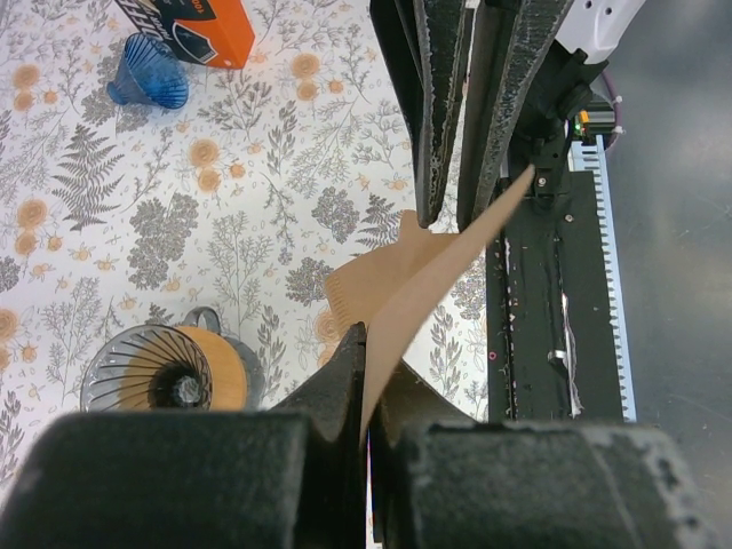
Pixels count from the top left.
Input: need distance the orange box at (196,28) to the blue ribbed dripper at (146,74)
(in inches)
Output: That's roughly 3.9in.
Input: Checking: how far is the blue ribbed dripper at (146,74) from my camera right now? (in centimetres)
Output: Around 58.4cm.
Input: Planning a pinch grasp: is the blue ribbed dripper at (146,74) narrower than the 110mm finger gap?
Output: Yes.
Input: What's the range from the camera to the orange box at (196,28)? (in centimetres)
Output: The camera is 54.4cm from the orange box at (196,28).
